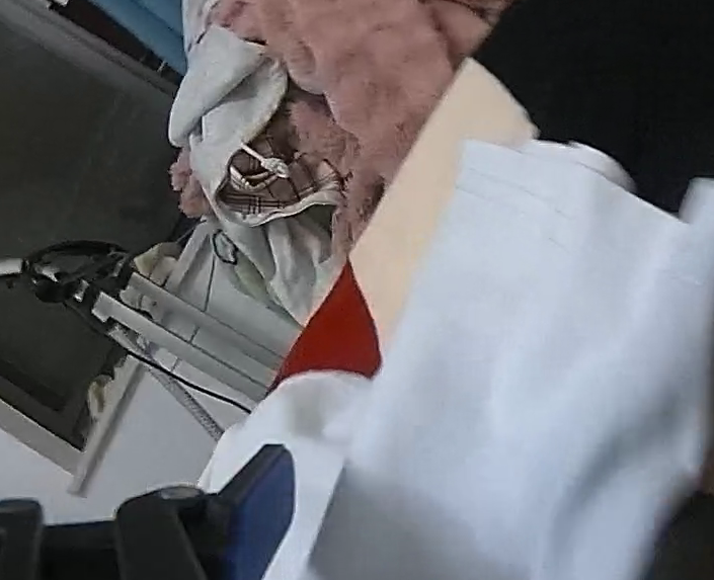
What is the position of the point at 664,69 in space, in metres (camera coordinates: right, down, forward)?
(0.076, -0.055, 0.171)

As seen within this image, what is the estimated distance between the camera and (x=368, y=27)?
798 mm

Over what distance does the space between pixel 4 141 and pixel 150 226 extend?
466mm

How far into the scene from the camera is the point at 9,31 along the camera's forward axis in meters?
1.68

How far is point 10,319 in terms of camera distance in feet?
6.25

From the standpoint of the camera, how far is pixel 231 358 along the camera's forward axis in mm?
1485

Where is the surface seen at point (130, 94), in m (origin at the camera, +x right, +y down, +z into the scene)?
(-0.552, -0.467, 1.721)

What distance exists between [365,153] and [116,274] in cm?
67.3

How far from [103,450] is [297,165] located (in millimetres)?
1215

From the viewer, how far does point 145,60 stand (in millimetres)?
1688

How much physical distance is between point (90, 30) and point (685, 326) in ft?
5.98

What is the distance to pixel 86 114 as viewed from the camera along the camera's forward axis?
5.708 feet

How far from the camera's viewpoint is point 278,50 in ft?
2.95

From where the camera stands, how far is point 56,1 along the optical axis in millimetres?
1645

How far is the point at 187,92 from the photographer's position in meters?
1.03

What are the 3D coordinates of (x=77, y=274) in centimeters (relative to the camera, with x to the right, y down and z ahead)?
(-51.0, -2.7, 130.9)
